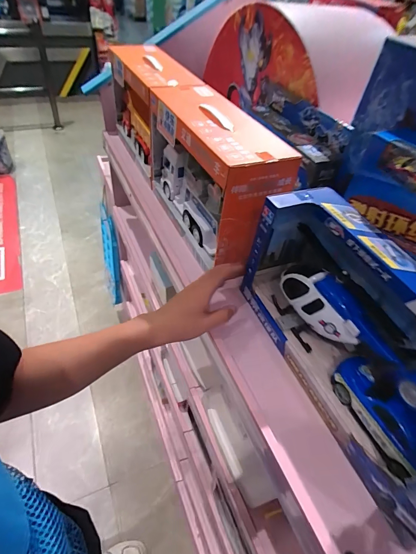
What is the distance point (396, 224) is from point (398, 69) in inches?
8.45

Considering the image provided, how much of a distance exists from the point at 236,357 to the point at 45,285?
1931mm

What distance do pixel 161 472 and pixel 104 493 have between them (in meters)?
0.236

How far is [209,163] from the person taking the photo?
0.475 meters

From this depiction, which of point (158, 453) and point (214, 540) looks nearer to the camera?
point (214, 540)

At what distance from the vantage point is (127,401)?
1648 millimetres

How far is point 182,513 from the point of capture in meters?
1.312

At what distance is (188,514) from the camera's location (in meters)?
1.293

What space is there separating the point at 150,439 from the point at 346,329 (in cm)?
137.8

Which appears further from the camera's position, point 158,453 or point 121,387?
point 121,387

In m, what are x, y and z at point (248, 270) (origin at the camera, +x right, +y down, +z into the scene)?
(0.066, -0.011, 0.533)

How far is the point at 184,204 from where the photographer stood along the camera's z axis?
66.4 cm

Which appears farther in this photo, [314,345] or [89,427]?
[89,427]

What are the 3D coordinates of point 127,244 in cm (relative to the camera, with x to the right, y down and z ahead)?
(-31.7, -12.9, 128.5)

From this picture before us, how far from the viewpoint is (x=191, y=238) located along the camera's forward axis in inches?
25.37

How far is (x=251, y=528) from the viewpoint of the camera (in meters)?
0.578

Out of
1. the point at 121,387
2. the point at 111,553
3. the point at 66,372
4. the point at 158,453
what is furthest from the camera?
the point at 121,387

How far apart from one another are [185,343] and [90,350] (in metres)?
0.353

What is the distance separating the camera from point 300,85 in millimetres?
617

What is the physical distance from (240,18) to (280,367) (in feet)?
2.406

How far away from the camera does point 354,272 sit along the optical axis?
46.9 cm

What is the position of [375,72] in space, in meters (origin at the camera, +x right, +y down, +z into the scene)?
(0.248, -0.304, 0.484)

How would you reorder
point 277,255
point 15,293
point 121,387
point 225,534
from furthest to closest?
point 15,293, point 121,387, point 225,534, point 277,255
